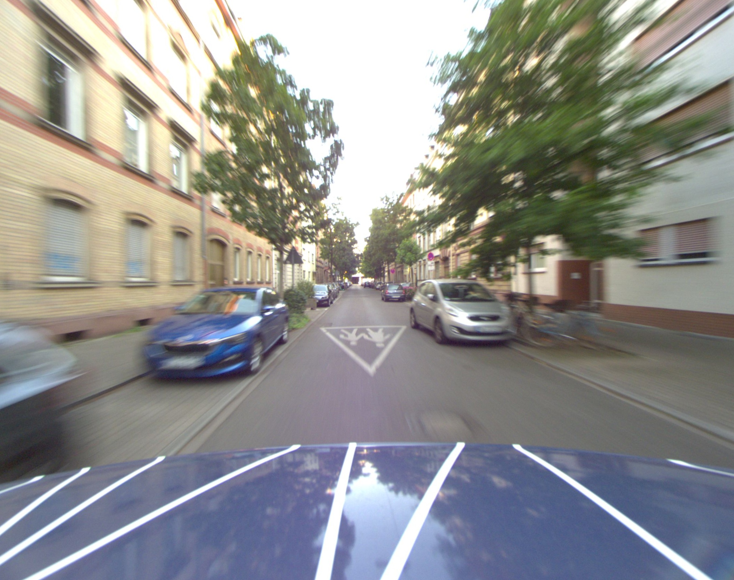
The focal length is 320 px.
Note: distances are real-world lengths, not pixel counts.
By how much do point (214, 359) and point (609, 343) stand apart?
7.62 metres

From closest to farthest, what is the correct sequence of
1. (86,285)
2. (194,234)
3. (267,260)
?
(86,285)
(194,234)
(267,260)

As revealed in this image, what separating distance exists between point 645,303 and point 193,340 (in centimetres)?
1181

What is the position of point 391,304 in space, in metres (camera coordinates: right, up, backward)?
(1.57, -1.00, -22.31)

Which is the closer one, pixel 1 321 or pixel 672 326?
pixel 1 321

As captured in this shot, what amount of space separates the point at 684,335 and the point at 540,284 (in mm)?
6550

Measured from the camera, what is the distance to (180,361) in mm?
4444

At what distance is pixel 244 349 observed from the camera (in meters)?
4.89

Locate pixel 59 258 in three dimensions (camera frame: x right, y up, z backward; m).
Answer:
(-7.04, 0.71, -6.94)

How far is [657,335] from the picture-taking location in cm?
898

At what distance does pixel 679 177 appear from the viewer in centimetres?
856

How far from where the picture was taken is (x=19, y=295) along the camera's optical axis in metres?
5.90

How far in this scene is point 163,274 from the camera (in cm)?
1059

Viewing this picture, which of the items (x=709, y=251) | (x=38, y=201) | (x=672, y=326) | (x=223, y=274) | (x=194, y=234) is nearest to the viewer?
(x=38, y=201)

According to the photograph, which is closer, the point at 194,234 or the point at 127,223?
the point at 127,223

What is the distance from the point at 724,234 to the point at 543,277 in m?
7.21

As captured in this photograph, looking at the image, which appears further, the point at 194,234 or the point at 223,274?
the point at 223,274

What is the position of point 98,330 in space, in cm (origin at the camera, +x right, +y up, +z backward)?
(-678, -102, -773)

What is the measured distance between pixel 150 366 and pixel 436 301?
634 cm

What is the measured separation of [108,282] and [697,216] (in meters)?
15.0

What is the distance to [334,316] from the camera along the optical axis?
50.4 ft

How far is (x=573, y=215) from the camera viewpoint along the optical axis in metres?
5.49

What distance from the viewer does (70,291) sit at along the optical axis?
6963mm
